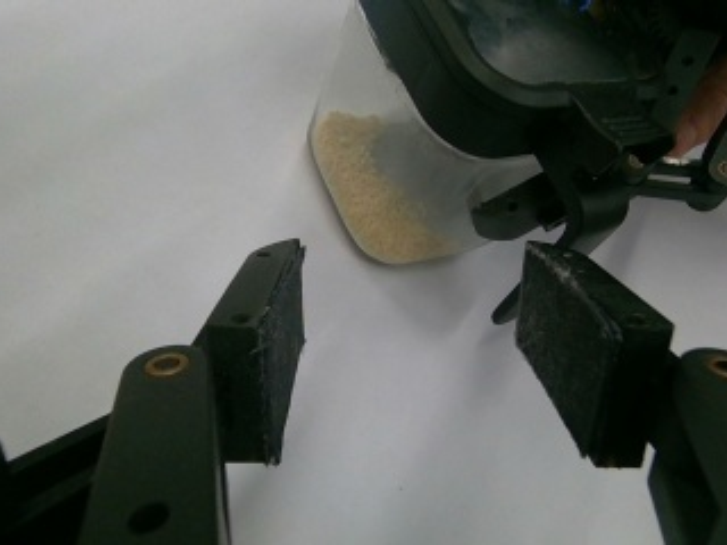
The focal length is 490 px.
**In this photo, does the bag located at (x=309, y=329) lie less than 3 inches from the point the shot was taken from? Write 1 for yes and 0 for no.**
I can't find the bag in this picture.

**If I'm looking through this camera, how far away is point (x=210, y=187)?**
Measured from the camera, point (x=210, y=187) is 6.9 inches away.

